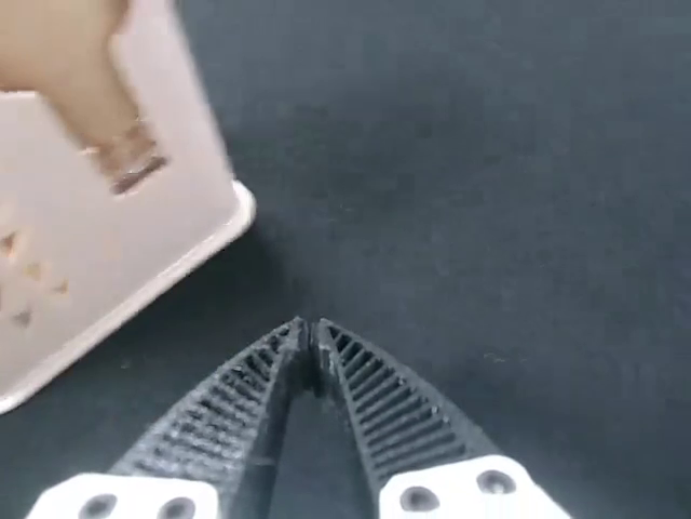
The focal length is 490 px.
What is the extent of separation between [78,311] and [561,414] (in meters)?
0.173

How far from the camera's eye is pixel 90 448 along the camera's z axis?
0.174m

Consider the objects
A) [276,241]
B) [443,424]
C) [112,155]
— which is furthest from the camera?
[276,241]

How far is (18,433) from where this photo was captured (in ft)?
0.587

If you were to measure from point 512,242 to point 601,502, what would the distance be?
0.309ft

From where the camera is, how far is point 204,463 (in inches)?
3.31

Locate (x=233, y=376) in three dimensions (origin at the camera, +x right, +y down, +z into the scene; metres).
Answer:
(-0.023, 0.027, 0.105)

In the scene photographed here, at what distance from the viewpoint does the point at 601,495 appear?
0.495 feet

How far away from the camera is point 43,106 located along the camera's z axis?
130mm

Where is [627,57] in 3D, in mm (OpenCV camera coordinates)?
(144, -97, 246)

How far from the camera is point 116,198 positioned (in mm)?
160

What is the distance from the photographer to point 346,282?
0.642 feet

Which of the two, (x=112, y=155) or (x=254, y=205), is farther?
(x=254, y=205)

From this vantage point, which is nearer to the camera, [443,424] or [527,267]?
[443,424]

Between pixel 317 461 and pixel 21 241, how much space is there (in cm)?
11.5

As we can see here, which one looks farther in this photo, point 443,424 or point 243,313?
point 243,313

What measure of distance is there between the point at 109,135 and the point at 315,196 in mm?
92

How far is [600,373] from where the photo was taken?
0.169 m

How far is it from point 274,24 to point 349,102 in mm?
79

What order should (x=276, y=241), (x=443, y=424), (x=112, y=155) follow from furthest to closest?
(x=276, y=241) → (x=112, y=155) → (x=443, y=424)

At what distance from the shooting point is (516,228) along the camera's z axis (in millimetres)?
201

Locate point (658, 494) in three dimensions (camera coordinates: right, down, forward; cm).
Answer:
(9.8, 7.4, 15.0)

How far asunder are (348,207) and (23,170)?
12.1 cm
